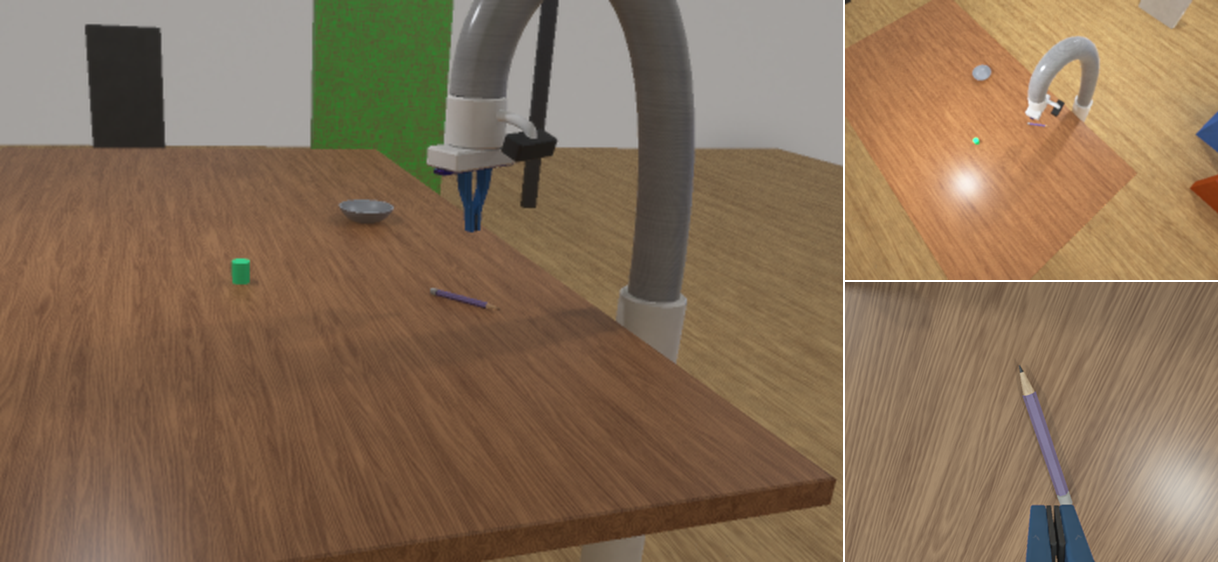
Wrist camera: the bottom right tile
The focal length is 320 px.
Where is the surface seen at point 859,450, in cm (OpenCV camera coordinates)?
(-12.5, 2.1, 23.0)

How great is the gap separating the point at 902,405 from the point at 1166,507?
20.2 cm

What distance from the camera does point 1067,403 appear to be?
0.717 ft

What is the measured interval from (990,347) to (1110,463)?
116mm

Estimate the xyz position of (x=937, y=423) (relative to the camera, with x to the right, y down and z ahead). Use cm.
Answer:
(-6.6, 0.1, 22.4)

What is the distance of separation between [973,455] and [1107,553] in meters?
0.13

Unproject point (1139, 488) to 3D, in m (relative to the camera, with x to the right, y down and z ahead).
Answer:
(0.078, 0.048, 0.237)

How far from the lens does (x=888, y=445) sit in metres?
0.23

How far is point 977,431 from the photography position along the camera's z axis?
0.738 feet

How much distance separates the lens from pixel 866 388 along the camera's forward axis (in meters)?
0.22

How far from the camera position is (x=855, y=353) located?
21.0cm

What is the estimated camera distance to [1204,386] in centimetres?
21.4

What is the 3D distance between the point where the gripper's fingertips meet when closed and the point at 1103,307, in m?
0.14

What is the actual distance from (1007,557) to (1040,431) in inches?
4.42

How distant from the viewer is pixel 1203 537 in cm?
24.8

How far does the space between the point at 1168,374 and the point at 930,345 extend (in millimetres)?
155

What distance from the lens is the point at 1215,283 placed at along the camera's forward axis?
0.643 feet

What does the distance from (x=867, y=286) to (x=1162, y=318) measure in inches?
7.24

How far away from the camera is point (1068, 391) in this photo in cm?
21.6
